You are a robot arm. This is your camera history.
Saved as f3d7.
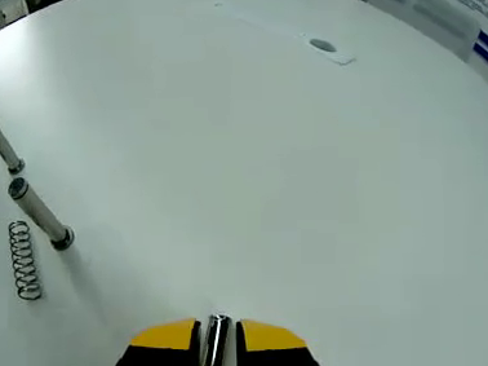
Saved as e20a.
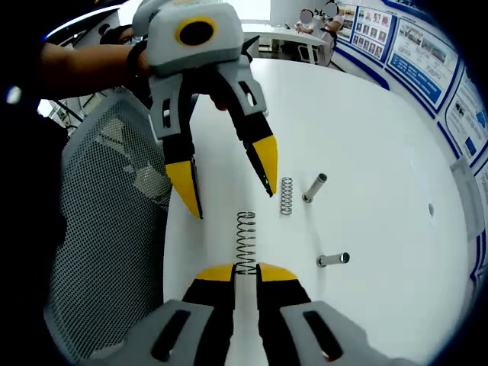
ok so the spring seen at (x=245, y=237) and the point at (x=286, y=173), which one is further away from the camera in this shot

That would be the point at (x=286, y=173).

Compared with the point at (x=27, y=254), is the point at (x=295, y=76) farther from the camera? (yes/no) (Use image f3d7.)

yes

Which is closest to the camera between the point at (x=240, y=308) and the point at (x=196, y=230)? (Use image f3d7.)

The point at (x=240, y=308) is closer.

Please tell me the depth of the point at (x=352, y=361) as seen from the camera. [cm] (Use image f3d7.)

Roughly 11.9 cm.

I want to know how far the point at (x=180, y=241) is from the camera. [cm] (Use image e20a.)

19.3 cm or so.

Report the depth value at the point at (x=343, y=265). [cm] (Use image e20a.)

I'd say 17.3 cm.

